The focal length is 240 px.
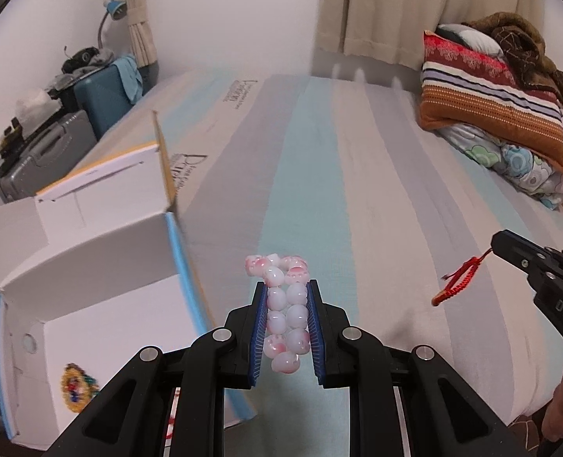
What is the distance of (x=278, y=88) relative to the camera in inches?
34.03

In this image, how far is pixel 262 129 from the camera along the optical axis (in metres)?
0.651

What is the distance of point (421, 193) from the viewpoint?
48.7 cm

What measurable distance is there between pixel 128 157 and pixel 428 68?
39.04 inches

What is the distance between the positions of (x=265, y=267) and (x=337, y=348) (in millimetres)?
61

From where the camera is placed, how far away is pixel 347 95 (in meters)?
0.844

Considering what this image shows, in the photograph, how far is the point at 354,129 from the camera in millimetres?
672

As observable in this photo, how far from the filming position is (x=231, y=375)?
0.200 feet

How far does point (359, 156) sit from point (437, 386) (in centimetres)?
59.4

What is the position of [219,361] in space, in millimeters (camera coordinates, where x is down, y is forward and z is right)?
(42, 66, -20)

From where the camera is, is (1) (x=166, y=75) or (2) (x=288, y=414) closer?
(2) (x=288, y=414)

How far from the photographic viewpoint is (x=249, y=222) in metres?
0.405

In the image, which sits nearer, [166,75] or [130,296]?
[130,296]

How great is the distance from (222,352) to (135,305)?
302 mm

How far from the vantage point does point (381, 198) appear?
461 millimetres

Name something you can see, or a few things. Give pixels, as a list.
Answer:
- blue desk lamp (114, 9)
- red cord (458, 281)

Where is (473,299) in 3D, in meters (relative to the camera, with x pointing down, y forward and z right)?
(0.120, 0.300, 0.328)

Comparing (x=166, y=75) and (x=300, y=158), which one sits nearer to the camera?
(x=300, y=158)
